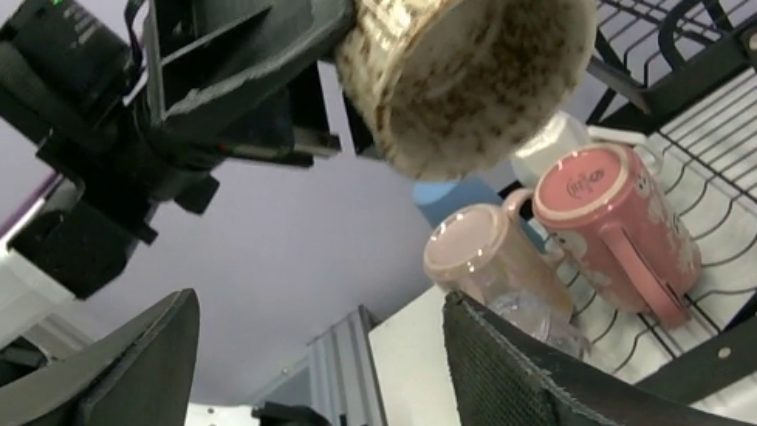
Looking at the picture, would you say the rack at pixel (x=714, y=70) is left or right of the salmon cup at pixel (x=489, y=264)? right
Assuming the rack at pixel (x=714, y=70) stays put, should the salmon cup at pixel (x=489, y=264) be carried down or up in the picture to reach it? up
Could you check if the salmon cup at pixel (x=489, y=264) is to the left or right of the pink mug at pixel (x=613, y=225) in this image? left
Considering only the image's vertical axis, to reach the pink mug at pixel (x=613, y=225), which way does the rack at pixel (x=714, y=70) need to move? down
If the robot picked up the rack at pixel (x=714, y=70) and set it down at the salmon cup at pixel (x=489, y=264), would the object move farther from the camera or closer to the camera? farther
